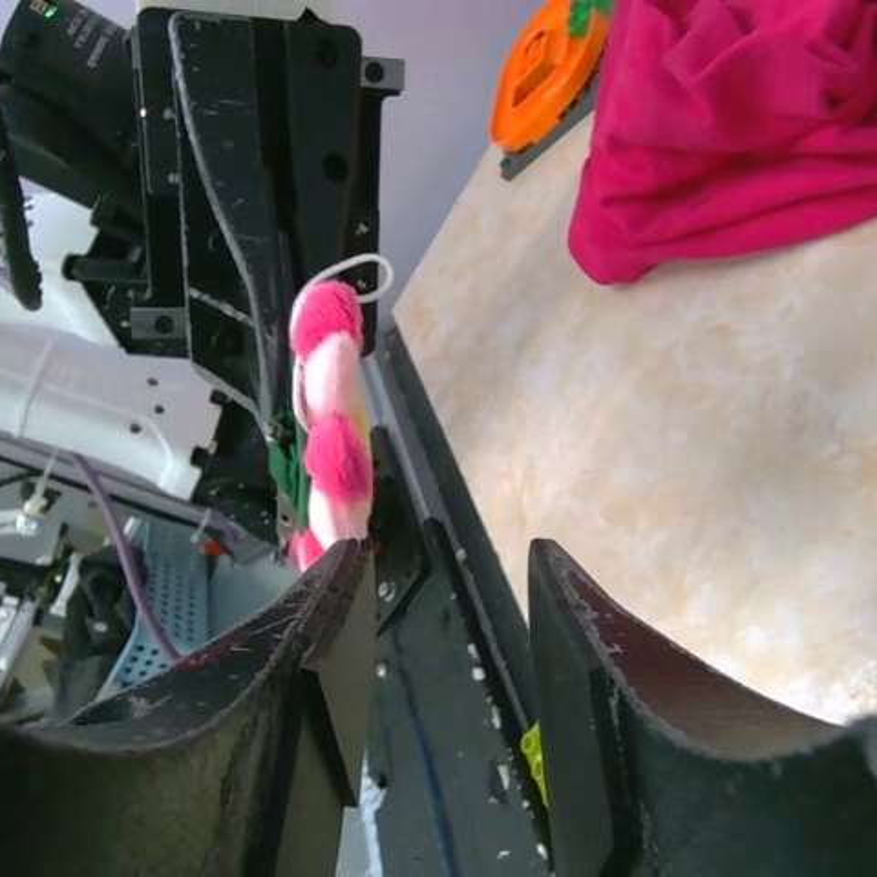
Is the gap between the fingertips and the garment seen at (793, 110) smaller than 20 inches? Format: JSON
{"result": true}
